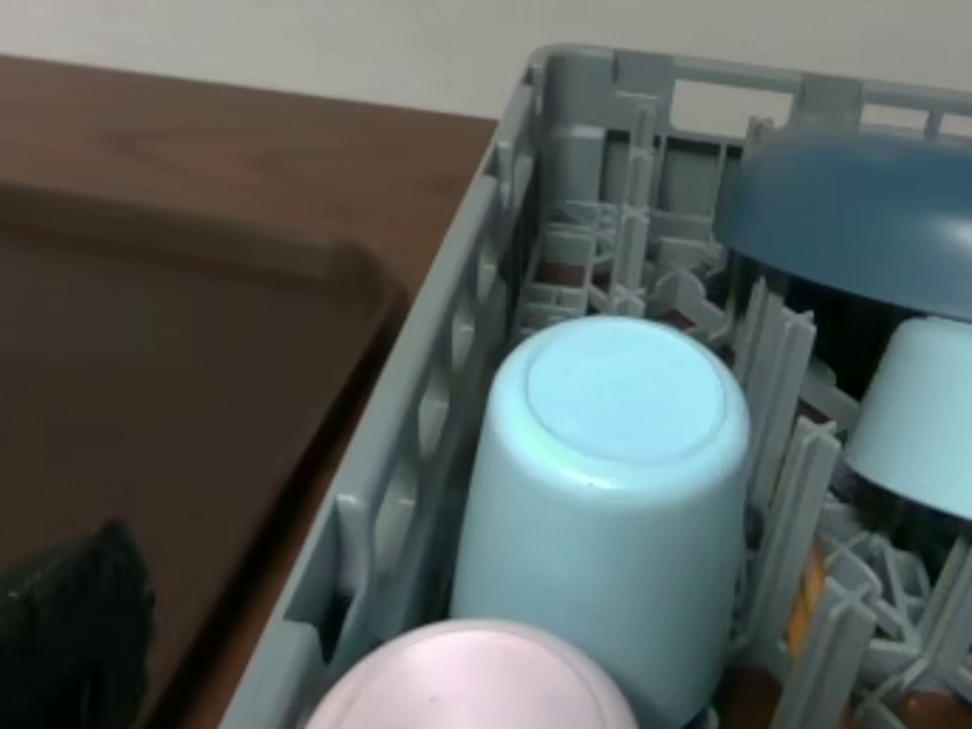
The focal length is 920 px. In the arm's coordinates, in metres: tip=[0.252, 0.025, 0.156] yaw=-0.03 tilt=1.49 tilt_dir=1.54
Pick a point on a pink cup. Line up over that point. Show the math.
Pink cup: pixel (478, 696)
Where the gripper would land: below the image
Error right in the image ≈ -0.012 m
Error up in the image ≈ 0.025 m
Image right, in the arm's axes = (cos(yaw), sin(yaw)) = (cos(-0.03), sin(-0.03)) = (1.000, -0.030)
Image up, in the arm's axes = (-sin(yaw), cos(yaw)) = (0.030, 1.000)
Move = error right × image right + error up × image up = -0.012 × (1.000, -0.030) + 0.025 × (0.030, 1.000) = (-0.011, 0.025) m
Goal = tip + move = (0.252, 0.025) + (-0.011, 0.025) = (0.241, 0.050) m
Length of the move = √((-0.011)² + 0.025²) = 0.027 m
Lined up before the move (within 0.02 m)? 0.027 ≥ 0.02, so no
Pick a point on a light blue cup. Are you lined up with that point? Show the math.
Light blue cup: pixel (603, 521)
Where the gripper would land: below the image
Error right in the image ≈ 0.008 m
Error up in the image ≈ 0.063 m
Image right, in the arm's axes = (cos(yaw), sin(yaw)) = (cos(-0.03), sin(-0.03)) = (1.000, -0.030)
Image up, in the arm's axes = (-sin(yaw), cos(yaw)) = (0.030, 1.000)
Move = error right × image right + error up × image up = 0.008 × (1.000, -0.030) + 0.063 × (0.030, 1.000) = (0.010, 0.063) m
Goal = tip + move = (0.252, 0.025) + (0.010, 0.063) = (0.262, 0.088) m
Length of the move = √(0.010² + 0.063²) = 0.064 m
Lined up (within 0.02 m)? 0.064 ≥ 0.02, so no
